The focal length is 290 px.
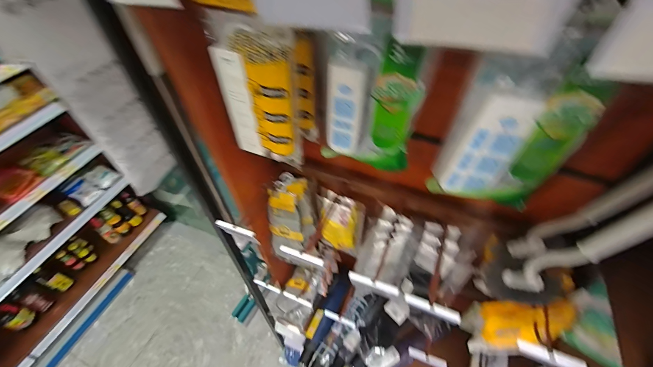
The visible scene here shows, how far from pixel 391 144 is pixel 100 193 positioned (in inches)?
66.06

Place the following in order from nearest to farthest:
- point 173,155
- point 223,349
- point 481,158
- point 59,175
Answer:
point 481,158 < point 173,155 < point 59,175 < point 223,349

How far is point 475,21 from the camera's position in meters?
0.152

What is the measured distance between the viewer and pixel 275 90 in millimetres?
397

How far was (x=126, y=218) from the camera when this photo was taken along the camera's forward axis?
1747 mm

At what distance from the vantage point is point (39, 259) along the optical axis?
129.4 centimetres

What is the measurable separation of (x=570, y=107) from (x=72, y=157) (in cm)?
179.5

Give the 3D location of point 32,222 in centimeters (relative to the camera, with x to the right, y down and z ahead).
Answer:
(-131.7, 17.4, 130.1)

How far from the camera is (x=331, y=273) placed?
3.103 ft

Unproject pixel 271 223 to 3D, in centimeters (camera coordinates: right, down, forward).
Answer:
(-14.6, 10.5, 76.6)

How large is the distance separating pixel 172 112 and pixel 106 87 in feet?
0.299

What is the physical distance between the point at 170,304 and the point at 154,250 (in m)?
0.382

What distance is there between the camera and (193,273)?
1.792 metres

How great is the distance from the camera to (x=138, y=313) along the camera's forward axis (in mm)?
1640

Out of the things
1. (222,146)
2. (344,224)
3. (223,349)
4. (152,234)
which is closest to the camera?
(222,146)

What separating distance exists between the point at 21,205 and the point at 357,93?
5.115 ft

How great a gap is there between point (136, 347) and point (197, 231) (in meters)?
0.698

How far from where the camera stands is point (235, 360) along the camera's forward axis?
4.848 feet

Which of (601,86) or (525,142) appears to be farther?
(525,142)

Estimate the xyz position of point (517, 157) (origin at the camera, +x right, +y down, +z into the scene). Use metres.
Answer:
(0.258, -0.035, 0.391)

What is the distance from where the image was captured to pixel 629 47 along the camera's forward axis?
135 mm

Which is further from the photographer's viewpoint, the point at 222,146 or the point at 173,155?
the point at 222,146

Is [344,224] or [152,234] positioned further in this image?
[152,234]
